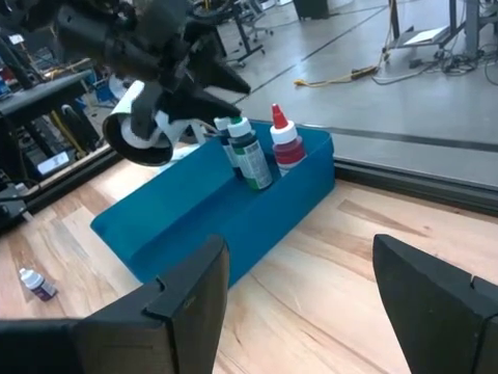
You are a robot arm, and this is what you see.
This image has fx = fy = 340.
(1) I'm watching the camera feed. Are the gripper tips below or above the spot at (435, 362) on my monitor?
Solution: above
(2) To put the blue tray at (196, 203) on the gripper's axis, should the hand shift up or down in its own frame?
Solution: down
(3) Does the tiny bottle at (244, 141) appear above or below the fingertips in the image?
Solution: above
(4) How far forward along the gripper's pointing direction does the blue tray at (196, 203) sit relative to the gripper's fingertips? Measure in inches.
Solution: 13.6 in
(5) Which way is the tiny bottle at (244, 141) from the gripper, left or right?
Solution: left
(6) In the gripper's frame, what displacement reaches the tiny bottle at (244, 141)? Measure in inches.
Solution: left 1.7 in, down 1.4 in, forward 12.5 in
